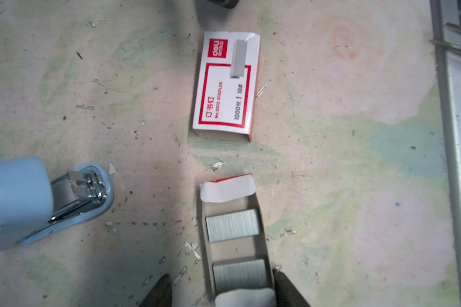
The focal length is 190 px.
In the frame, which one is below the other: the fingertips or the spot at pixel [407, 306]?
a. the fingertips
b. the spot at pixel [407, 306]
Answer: b. the spot at pixel [407, 306]
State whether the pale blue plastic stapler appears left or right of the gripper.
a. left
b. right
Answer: a. left
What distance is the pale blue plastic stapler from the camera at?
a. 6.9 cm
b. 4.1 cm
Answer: a. 6.9 cm
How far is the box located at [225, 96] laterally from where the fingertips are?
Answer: 0.4 cm to the right.
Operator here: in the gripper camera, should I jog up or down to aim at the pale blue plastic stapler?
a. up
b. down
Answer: a. up
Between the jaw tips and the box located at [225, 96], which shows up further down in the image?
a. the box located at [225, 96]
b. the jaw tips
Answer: b. the jaw tips
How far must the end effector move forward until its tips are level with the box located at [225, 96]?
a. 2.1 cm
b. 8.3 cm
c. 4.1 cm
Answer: c. 4.1 cm
